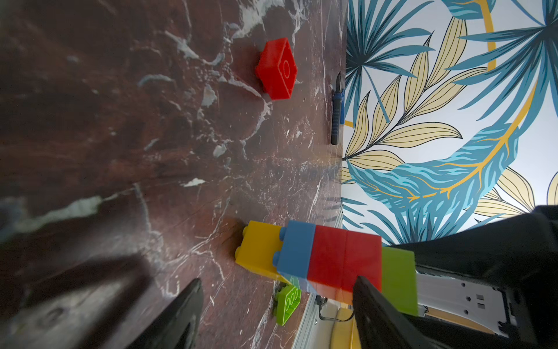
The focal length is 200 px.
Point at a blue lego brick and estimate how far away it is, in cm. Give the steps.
Location: (291, 263)
Endpoints: (282, 247), (311, 252)
Size in the image = sqrt((311 - 282)^2 + (252 - 247)^2) = 29 px
Actual size ≈ 1.8 cm
Distance from the camera = focal length * actual size / size in the image = 200 * 1.8 / 29 = 12.4 cm
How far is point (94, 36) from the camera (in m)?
0.070
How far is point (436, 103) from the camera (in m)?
0.586
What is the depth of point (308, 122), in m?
0.305
